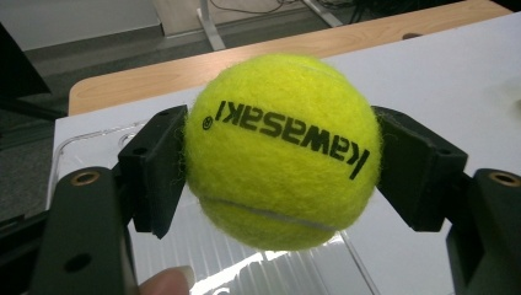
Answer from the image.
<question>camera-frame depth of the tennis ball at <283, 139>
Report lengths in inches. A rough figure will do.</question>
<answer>3 in or so.</answer>
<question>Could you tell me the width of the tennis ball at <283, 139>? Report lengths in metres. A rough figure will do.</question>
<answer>Probably around 0.07 m.</answer>
